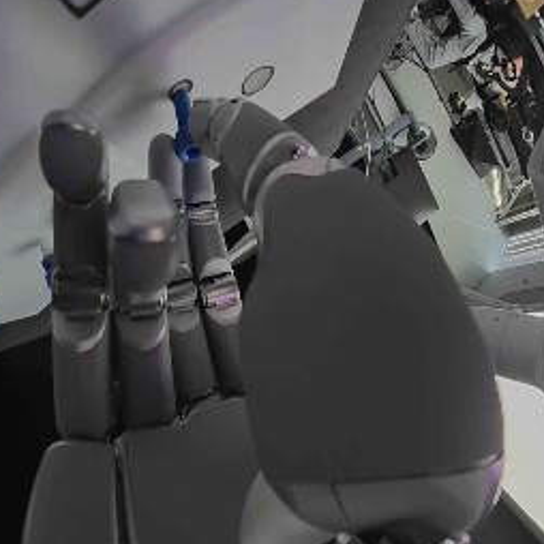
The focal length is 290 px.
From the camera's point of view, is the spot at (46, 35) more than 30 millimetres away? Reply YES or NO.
YES.
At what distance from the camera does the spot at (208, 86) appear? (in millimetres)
Roughly 128 millimetres.
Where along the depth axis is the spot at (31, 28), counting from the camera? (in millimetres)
Roughly 53 millimetres.
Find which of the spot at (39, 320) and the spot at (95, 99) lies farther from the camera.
The spot at (39, 320).
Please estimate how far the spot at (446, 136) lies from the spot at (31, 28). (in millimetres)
Roughly 3608 millimetres.
